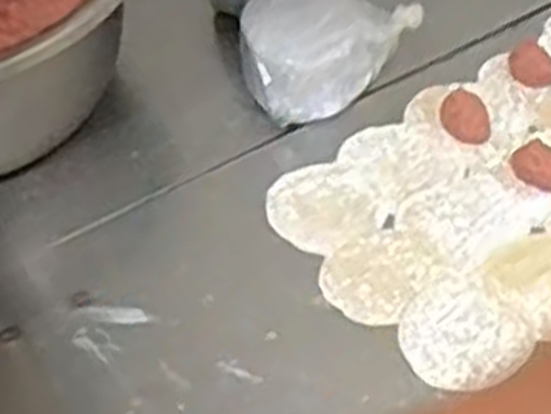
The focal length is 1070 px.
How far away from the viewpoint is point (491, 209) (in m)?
0.67

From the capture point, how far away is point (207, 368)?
60.5 cm

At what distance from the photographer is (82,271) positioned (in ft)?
2.20

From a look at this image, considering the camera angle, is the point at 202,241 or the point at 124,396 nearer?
the point at 124,396

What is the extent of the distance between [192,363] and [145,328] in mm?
36

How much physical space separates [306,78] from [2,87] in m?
0.20

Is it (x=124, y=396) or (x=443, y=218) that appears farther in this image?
(x=443, y=218)

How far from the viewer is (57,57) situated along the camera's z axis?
0.63 meters

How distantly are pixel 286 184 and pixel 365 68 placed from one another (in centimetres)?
10.7

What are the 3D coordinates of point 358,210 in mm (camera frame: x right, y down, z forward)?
(52, 2, 670)

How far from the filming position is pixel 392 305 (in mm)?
625

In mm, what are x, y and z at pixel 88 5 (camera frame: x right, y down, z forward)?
(-109, -118, 633)

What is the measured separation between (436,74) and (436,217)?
138mm

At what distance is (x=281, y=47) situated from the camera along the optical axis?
0.71 m

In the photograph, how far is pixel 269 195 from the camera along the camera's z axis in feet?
2.24

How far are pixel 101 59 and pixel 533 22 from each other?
1.070 ft

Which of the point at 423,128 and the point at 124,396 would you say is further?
the point at 423,128

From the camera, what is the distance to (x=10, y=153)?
696 mm

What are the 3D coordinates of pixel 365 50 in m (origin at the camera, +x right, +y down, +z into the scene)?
(0.061, -0.107, 0.727)

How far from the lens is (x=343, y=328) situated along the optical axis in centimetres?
61.9

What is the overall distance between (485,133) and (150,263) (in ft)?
0.78
